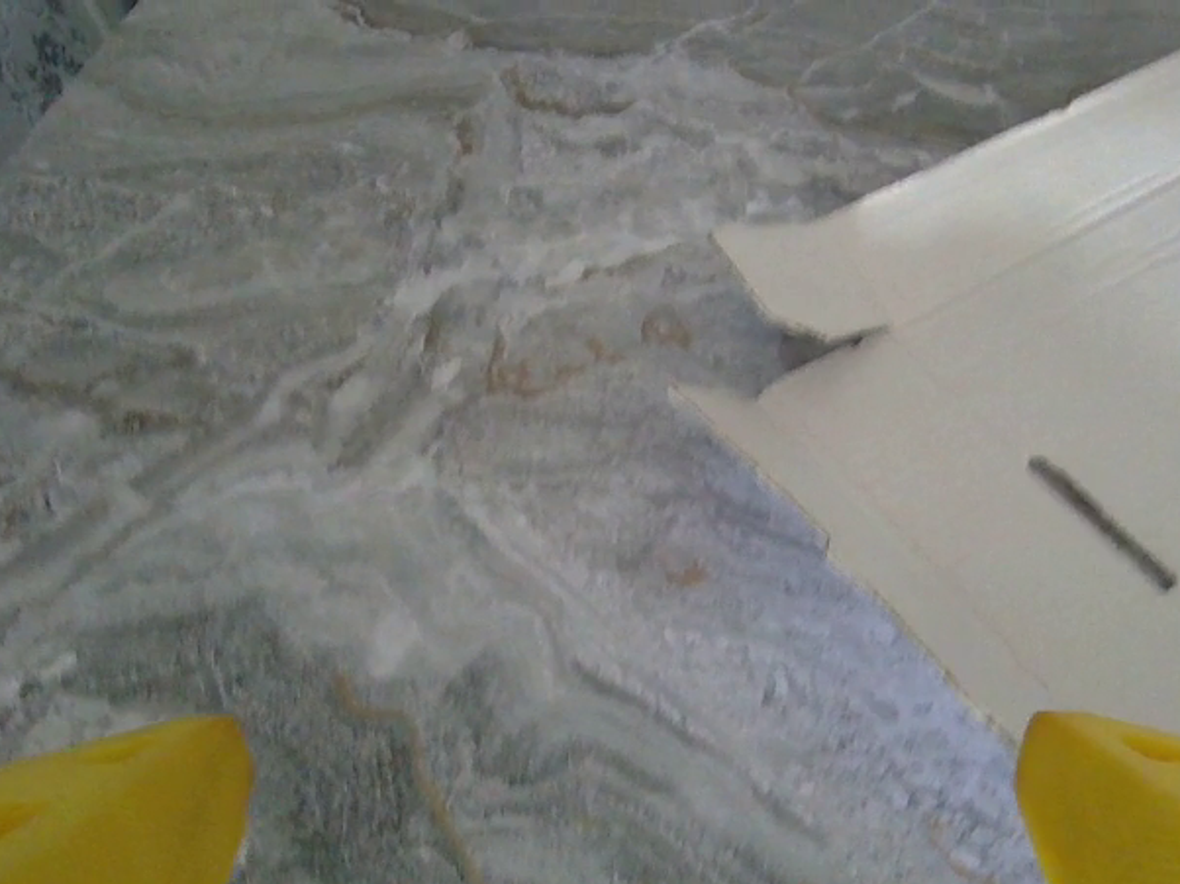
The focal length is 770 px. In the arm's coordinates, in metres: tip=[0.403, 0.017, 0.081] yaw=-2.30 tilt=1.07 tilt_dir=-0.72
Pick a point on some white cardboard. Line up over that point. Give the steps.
White cardboard: at (1047, 275)
Spot straight below the gripper: (637, 853)
Error right in the picture ≈ 0.120 m
Error up in the picture ≈ 0.150 m
Picture right, in the arm's axes = (cos(yaw), sin(yaw)) = (cos(-2.30), sin(-2.30)) = (-0.666, -0.746)
Picture up, in the arm's axes = (-sin(yaw), cos(yaw)) = (0.746, -0.666)
Move = error right * picture right + error up * picture up = 0.120 * (-0.666, -0.746) + 0.150 * (0.746, -0.666) = (0.032, -0.189) m
New position = tip + move = (0.403, 0.017) + (0.032, -0.189) = (0.435, -0.172) m
Length of the move = sqrt(0.032^2 + (-0.189)^2) = 0.192 m
Lined up before the move (within 0.02 m)? 0.192 >= 0.02, so no
